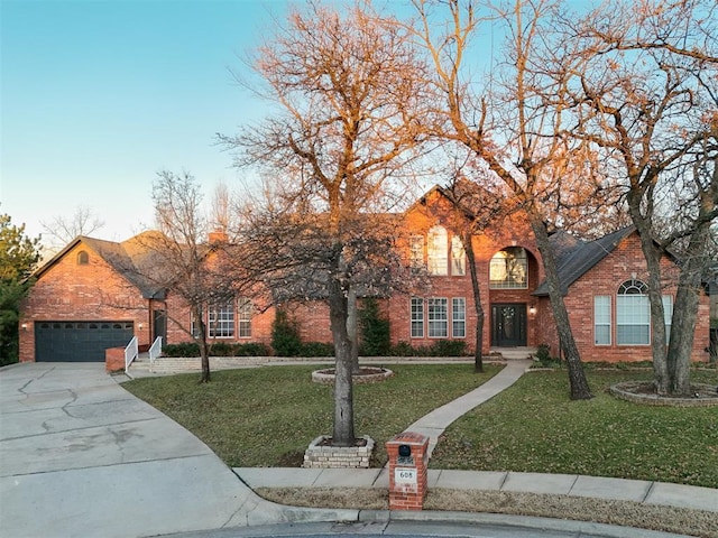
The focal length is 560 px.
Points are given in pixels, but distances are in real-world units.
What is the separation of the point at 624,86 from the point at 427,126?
4.17 m

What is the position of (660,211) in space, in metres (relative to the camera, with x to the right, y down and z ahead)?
(16.60, -3.18, 30.97)

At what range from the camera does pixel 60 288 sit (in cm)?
2589

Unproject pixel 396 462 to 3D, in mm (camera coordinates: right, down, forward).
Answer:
(497, 2558, 7426)

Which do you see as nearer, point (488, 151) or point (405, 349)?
point (488, 151)

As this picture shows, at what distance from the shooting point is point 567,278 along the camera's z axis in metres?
20.7

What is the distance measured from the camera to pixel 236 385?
57.1ft

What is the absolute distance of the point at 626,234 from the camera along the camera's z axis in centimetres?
1795

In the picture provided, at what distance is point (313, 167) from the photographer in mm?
11094

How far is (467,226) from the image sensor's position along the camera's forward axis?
720 inches

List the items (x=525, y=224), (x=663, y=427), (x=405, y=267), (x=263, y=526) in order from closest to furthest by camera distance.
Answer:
(x=263, y=526) → (x=663, y=427) → (x=405, y=267) → (x=525, y=224)

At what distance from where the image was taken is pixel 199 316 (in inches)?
676

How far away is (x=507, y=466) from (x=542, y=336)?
1492 cm

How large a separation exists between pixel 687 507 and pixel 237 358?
61.6ft

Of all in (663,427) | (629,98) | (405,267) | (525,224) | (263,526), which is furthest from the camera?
(525,224)

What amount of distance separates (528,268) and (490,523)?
753 inches

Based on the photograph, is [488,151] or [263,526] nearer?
[263,526]

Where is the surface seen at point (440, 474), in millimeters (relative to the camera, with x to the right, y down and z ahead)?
(1234, 3123, 8523)

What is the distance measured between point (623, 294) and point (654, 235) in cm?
668

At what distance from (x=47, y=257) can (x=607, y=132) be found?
4431 centimetres

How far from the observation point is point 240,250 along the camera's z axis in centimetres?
980

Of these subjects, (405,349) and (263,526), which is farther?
(405,349)

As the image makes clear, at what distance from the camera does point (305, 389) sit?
1585 centimetres
